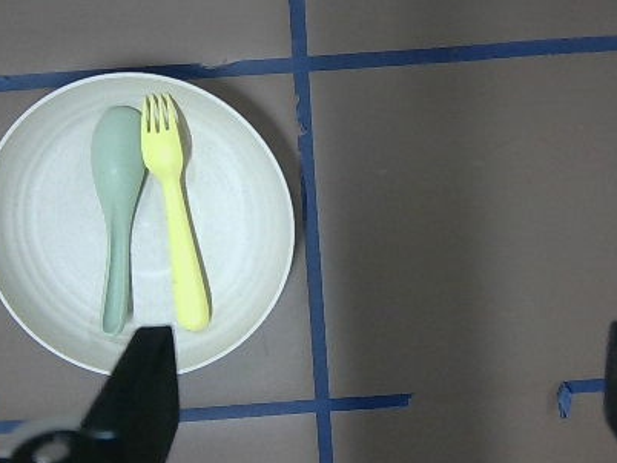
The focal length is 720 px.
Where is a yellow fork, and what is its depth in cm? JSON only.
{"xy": [163, 155], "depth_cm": 44.5}
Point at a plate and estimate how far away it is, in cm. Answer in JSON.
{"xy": [40, 218], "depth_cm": 47.0}
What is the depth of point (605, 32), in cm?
45.7
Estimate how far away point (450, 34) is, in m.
0.46
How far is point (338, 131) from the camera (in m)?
0.47
